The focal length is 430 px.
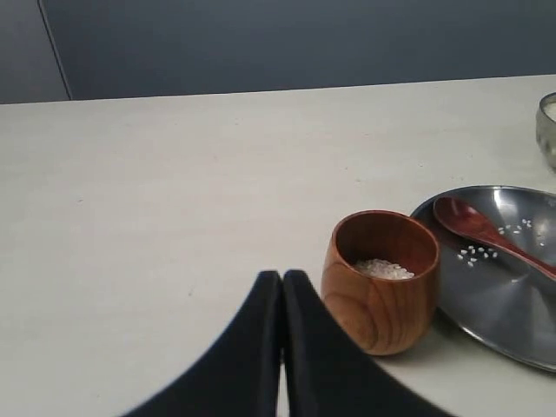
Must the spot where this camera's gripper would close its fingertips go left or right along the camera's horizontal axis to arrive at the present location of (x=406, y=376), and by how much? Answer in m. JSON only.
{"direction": "right", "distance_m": 0.081}

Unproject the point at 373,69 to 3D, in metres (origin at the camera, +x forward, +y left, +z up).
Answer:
(0.899, -0.204, 0.250)

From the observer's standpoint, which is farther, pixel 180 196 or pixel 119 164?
pixel 119 164

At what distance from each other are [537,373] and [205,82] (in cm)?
77.4

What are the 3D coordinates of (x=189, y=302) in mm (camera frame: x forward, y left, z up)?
(330, 67, -87)

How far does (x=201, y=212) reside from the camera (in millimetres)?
424

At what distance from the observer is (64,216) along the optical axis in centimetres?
42.2

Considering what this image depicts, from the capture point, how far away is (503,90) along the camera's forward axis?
666 millimetres

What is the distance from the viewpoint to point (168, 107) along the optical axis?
0.632m

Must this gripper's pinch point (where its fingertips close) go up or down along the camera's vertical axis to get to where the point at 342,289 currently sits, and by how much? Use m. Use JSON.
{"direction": "down", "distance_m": 0.029}

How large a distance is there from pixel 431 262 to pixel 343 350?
0.214 m

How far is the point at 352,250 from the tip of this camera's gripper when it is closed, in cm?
19.4

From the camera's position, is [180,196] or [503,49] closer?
[180,196]

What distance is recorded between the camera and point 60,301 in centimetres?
33.4

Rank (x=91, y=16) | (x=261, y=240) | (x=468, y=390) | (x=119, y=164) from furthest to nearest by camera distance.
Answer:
1. (x=91, y=16)
2. (x=119, y=164)
3. (x=261, y=240)
4. (x=468, y=390)

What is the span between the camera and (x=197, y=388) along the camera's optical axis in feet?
0.213

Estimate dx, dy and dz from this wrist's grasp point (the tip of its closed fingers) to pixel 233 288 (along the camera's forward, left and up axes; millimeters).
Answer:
(221, 36, -47)

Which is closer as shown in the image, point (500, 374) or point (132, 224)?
point (500, 374)

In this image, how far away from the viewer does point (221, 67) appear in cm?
88.0

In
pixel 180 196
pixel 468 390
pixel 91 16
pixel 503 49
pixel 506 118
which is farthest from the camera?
pixel 503 49

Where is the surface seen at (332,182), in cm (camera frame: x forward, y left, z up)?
(46.6, -6.1, 0.8)

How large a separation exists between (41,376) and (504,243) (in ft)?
1.189

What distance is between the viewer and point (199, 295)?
0.336m

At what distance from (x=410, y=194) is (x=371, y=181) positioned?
0.044m

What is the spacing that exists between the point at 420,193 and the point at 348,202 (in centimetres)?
7.7

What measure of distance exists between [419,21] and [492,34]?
0.513 ft

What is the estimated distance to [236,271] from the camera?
1.170 feet
